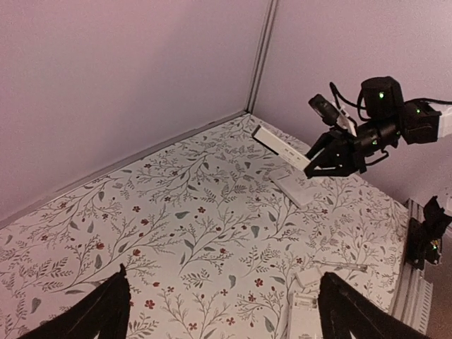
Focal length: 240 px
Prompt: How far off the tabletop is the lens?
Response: 40.4 cm.

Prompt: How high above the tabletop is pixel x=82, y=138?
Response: 10.0 cm.

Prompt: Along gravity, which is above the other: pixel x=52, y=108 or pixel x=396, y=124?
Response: Pixel x=396, y=124.

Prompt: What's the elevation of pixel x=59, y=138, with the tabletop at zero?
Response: 12.3 cm.

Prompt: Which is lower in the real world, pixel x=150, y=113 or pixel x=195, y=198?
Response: Pixel x=195, y=198.

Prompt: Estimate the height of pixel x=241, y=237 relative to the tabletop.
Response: 0.0 cm.

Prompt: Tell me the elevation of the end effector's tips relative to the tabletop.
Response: 30.6 cm.

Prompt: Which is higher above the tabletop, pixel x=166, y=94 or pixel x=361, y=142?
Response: Pixel x=361, y=142.

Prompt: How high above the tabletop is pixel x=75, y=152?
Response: 7.2 cm.

